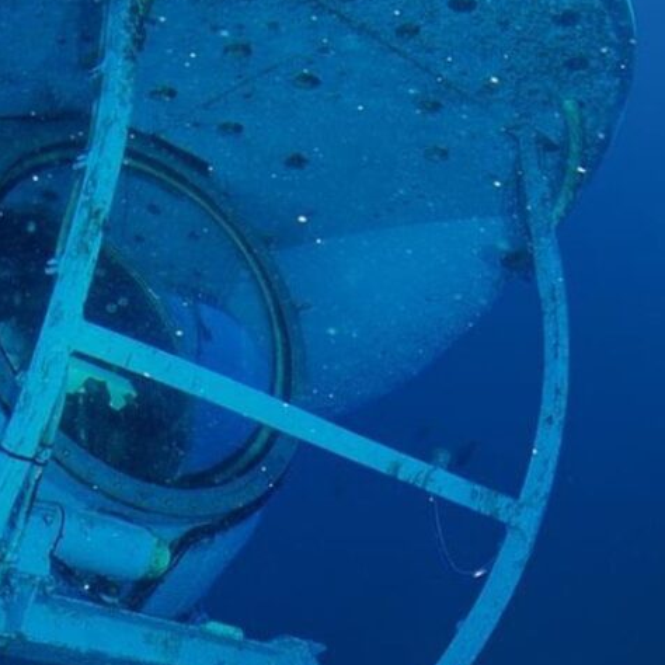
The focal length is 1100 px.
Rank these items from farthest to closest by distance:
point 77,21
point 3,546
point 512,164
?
point 512,164 > point 77,21 > point 3,546

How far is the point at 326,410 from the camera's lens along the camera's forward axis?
6.66 m

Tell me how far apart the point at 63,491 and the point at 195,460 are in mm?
1008

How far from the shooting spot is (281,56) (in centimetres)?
505

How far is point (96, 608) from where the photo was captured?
411 cm

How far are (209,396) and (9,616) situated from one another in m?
1.10

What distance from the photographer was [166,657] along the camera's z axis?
13.9ft

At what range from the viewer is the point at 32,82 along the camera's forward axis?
16.9ft

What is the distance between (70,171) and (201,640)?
246 centimetres

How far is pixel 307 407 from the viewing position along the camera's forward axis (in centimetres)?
642

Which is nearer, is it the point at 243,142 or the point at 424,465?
the point at 424,465

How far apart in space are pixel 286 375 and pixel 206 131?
1323 mm

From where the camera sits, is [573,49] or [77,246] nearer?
[77,246]

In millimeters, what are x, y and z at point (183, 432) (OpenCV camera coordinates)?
(-777, 520, 5642)

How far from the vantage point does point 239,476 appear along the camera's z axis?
5.64 metres

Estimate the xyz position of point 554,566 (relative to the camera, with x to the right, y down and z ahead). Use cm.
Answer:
(997, 1052, 4925)

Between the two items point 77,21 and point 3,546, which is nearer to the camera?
point 3,546

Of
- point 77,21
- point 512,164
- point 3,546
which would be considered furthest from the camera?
point 512,164

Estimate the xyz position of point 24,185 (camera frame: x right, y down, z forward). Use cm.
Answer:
(-150, -71, 538)

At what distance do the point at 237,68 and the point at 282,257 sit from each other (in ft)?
4.59

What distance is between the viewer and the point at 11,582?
3802 millimetres

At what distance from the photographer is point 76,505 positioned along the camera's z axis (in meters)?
4.82

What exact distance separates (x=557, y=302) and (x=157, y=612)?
8.28 ft
